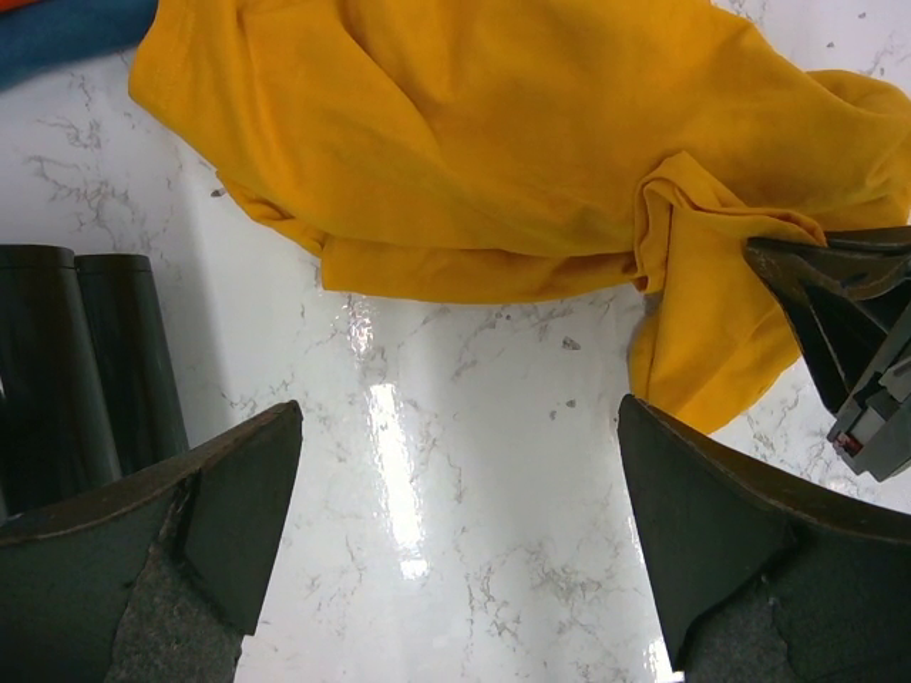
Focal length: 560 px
Estimate how far the yellow t-shirt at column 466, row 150 sits to the left or right of the gripper tips. Report lengths in cm.
0.3 centimetres right.

Suppose you drive the end effector forward by 30 centimetres. Would you still come up short of the yellow t-shirt?
No.

